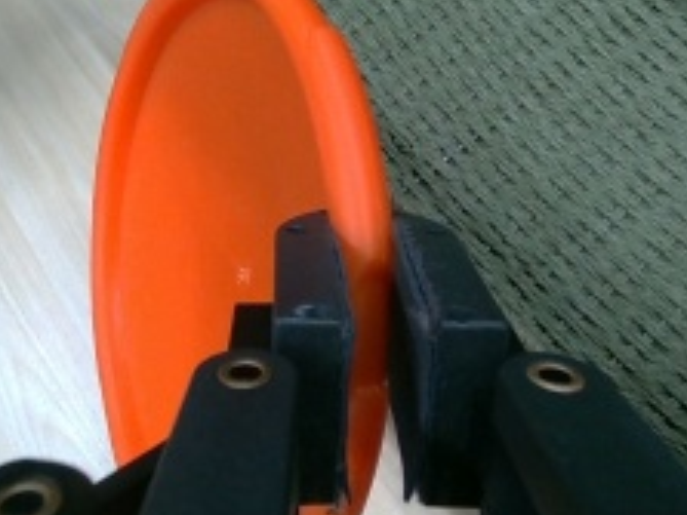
Along the camera's viewing axis, the spot at (383, 115) is 37.2 centimeters out.
Between the spot at (44, 90) and the spot at (666, 189), the one lying at greater depth is the spot at (44, 90).
Measured from the camera, the spot at (503, 121) is 36.5 centimeters away.
